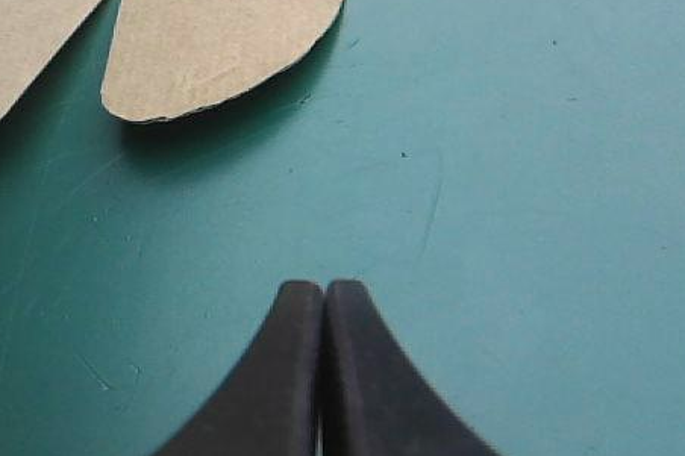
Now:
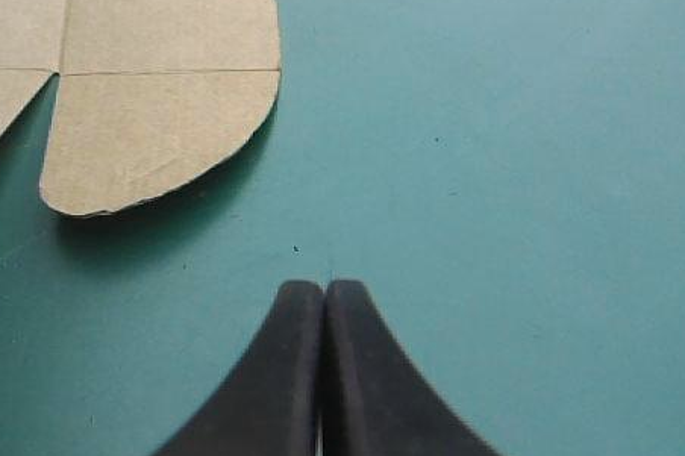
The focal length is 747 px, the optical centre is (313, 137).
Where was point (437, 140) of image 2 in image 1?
[556, 42]
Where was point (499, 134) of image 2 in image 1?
[625, 35]
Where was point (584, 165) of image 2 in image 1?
out of view
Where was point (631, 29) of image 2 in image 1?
out of view
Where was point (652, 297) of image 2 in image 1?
out of view
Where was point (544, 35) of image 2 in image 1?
out of view
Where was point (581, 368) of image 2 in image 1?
out of view
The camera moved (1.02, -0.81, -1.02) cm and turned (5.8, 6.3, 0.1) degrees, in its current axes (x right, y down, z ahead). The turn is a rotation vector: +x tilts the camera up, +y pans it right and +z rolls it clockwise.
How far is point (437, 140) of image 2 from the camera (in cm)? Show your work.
In image 1: (556, 42)
Lens distortion: small
With the camera's turn undone = (556, 42) rotated by (-5.8, -6.3, -0.1) degrees = (466, 119)
Shift in x = 466 - 437 = 29 px
Pixels from centre = 466 - 313 = 153 px
Depth = (focal length × move right - pixels from centre × move ahead) / shift = (747 × 1.02 - 153 × (-1.02)) / 29 = (761.94 - (-156.06)) / 29 = 918 / 29 = 31.7 cm
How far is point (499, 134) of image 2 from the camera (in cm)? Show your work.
In image 1: (625, 35)
Lens distortion: small
With the camera's turn undone = (625, 35) rotated by (-5.8, -6.3, -0.1) degrees = (530, 113)
Shift in x = 530 - 499 = 31 px
Pixels from centre = 530 - 313 = 217 px
Depth = (focal length × move right - pixels from centre × move ahead) / shift = (747 × 1.02 - 217 × (-1.02)) / 31 = (761.94 - (-221.34)) / 31 = 983.28 / 31 = 31.7 cm
